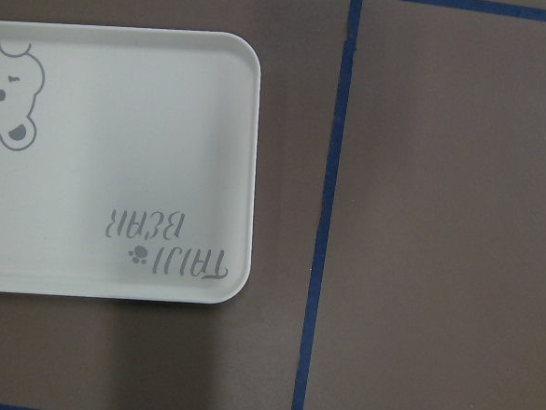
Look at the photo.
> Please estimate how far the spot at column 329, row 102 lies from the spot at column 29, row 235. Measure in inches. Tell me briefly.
Somewhere around 10.9 in.
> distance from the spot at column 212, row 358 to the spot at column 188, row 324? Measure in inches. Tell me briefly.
Roughly 1.4 in in a straight line.
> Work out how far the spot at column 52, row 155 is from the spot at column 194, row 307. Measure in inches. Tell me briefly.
approx 6.9 in
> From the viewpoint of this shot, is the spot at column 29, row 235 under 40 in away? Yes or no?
yes
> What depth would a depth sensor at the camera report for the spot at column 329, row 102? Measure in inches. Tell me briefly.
Estimated at 14.3 in.
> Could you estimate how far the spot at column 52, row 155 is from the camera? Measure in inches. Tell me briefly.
I'd say 14.3 in.
